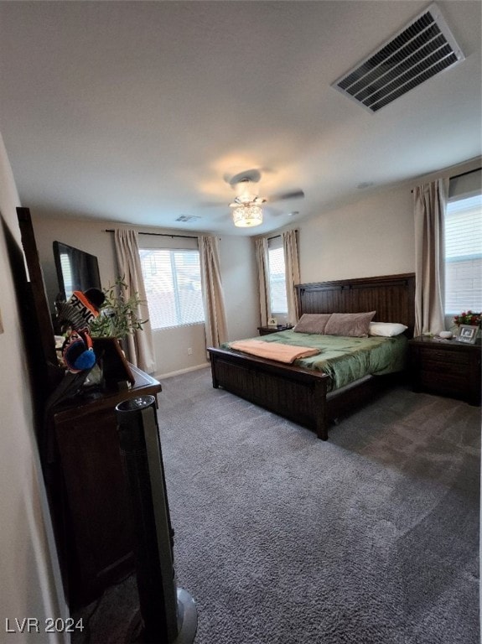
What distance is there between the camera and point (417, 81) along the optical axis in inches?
59.9

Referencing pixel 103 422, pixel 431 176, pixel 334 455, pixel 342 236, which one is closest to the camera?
pixel 103 422

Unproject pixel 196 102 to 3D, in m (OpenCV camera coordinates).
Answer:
(-0.27, -1.33, 1.56)

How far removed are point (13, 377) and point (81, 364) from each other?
0.24 m

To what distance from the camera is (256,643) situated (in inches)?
39.0

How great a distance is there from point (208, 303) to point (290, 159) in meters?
2.87

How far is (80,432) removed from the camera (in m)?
1.10

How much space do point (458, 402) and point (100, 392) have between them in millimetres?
3341

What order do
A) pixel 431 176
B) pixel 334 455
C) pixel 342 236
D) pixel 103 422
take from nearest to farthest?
pixel 103 422, pixel 334 455, pixel 431 176, pixel 342 236

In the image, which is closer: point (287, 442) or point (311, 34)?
point (311, 34)

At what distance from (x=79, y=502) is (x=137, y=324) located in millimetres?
1668

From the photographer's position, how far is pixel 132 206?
128 inches

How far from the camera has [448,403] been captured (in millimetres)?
2699

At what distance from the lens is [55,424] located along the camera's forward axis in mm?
1043

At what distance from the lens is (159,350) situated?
441cm

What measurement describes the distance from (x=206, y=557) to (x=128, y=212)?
3.67m

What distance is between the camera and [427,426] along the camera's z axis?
2320 mm

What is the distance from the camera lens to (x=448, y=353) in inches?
107

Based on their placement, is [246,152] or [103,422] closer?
[103,422]

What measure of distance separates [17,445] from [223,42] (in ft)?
5.93

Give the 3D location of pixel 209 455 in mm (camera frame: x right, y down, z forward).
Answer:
(-259, 1119, 2150)

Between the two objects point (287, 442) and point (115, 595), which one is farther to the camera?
point (287, 442)

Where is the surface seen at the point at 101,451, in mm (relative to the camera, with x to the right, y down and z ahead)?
(-628, 581, 1152)
